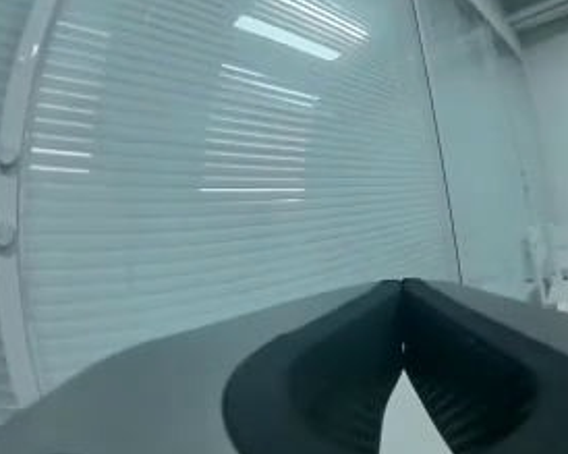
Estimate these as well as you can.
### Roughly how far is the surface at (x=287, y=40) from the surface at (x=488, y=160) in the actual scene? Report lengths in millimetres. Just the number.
1150

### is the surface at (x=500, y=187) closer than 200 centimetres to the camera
Yes

